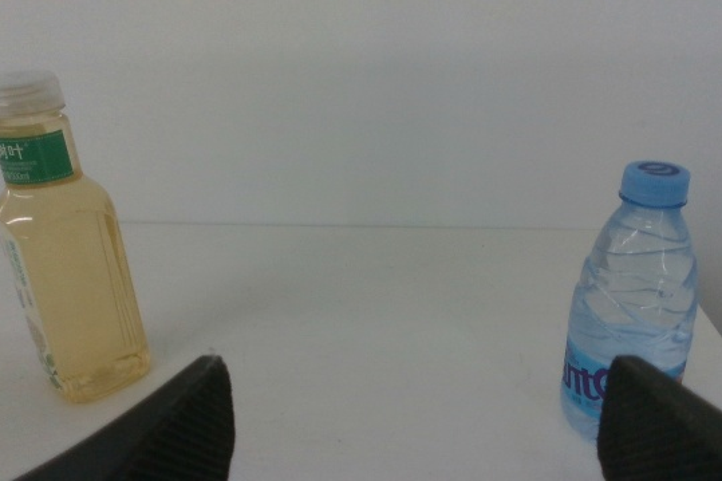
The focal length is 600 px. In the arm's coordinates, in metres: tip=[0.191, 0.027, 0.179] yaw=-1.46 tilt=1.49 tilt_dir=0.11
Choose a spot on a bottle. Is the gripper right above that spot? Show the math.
Bottle: at (54, 211)
Going straight down, the gripper lands: below the picture
Gap right in the picture ≈ -0.193 m
Gap up in the picture ≈ 0.220 m
Picture right, in the arm's axes = (cos(yaw), sin(yaw)) = (cos(-1.46), sin(-1.46)) = (0.111, -0.994)
Picture up, in the arm's axes = (-sin(yaw), cos(yaw)) = (0.994, 0.111)
Move = gap right × picture right + gap up × picture up = -0.193 × (0.111, -0.994) + 0.220 × (0.994, 0.111) = (0.197, 0.216) m
Target = tip + move = (0.191, 0.027) + (0.197, 0.216) = (0.388, 0.243) m
Length of the move = √(0.197² + 0.216²) = 0.292 m
Lined up (within 0.02 m)? 0.292 ≥ 0.02, so no
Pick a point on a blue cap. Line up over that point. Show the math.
Blue cap: at (655, 181)
Going straight down, the gripper lands: below the picture
Gap right in the picture ≈ 0.122 m
Gap up in the picture ≈ 0.183 m
Picture right, in the arm's axes = (cos(yaw), sin(yaw)) = (cos(-1.46), sin(-1.46)) = (0.111, -0.994)
Picture up, in the arm's axes = (-sin(yaw), cos(yaw)) = (0.994, 0.111)
Move = gap right × picture right + gap up × picture up = 0.122 × (0.111, -0.994) + 0.183 × (0.994, 0.111) = (0.195, -0.101) m
Target = tip + move = (0.191, 0.027) + (0.195, -0.101) = (0.386, -0.074) m
Length of the move = √(0.195² + (-0.101)²) = 0.220 m
Lined up to begin with (within 0.02 m)? 0.220 ≥ 0.02, so no
